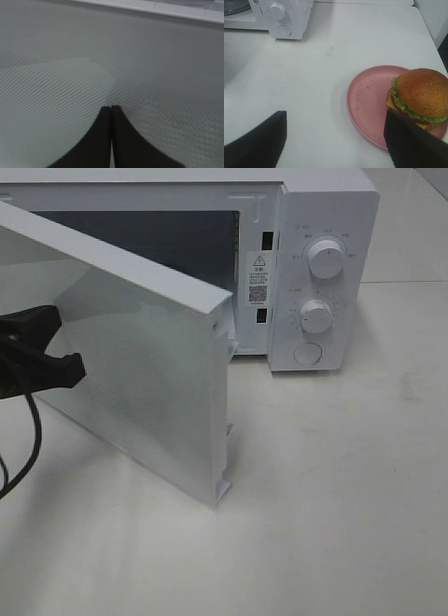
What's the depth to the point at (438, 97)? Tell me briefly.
About 295 millimetres.
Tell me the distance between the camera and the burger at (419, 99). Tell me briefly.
Roughly 306 millimetres from the viewpoint.
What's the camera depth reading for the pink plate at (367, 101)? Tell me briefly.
The pink plate at (367, 101) sits about 397 millimetres away.
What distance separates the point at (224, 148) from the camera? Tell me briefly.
74 millimetres from the camera.
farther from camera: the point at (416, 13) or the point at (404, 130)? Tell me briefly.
The point at (416, 13) is deeper.
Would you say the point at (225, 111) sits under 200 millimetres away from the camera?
no
